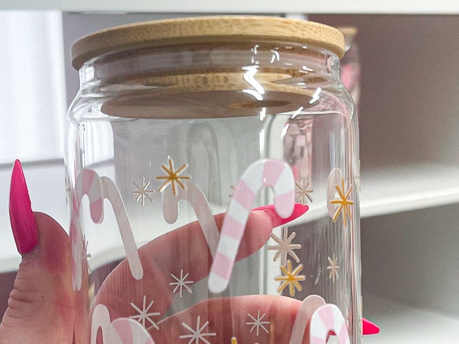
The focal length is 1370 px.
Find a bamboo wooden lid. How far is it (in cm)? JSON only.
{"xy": [206, 35], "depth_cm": 35.1}
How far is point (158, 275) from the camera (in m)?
0.39
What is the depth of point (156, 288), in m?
0.39
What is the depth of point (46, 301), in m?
0.45
